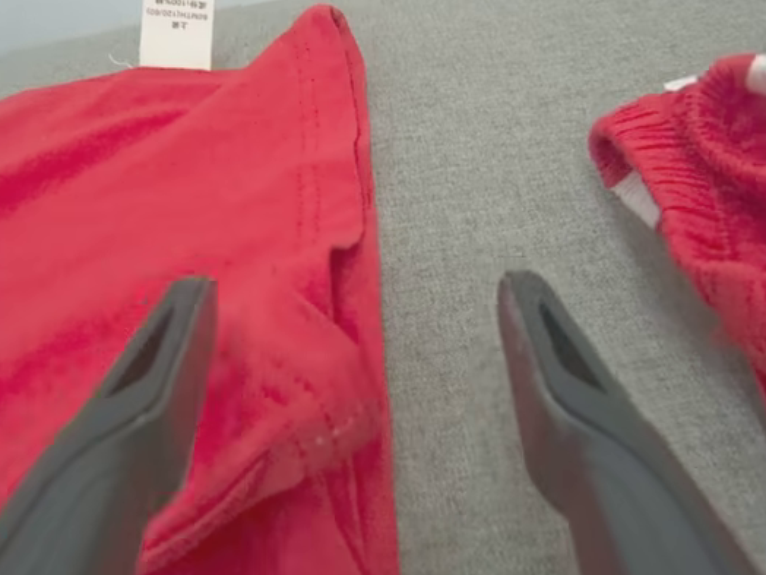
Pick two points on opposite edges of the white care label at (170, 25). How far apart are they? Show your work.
True span ≈ 2.5 cm
Edges: (140, 24), (212, 28)
Span in the image = sqrt((212 - 140)^2 + (28 - 24)^2) = 72 px
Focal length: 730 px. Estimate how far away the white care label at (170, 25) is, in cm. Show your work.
Distance from the camera = focal length * true span / span in the image = 730 * 2.5 / 72 = 25.3 cm
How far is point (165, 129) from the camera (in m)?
0.228
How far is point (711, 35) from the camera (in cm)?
23.8
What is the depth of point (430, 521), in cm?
13.0
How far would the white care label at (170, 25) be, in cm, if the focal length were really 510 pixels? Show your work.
Distance from the camera = focal length * true span / span in the image = 510 * 2.5 / 72 = 17.7 cm
